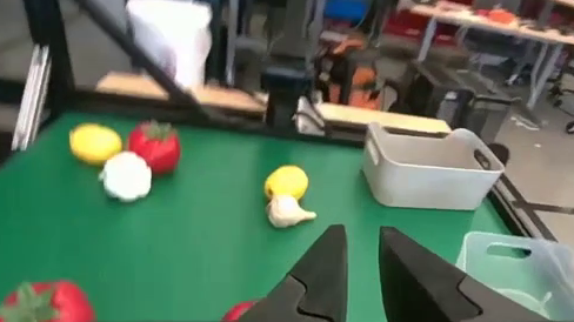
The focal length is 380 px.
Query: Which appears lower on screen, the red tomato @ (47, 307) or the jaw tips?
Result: The red tomato @ (47, 307).
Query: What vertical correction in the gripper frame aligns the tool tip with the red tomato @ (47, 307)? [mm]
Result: Down: 135 millimetres.
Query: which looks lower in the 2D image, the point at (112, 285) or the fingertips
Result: The point at (112, 285).
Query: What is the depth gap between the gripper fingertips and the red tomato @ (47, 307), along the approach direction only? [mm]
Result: 135 millimetres.
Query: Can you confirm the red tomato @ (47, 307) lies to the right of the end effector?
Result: No.
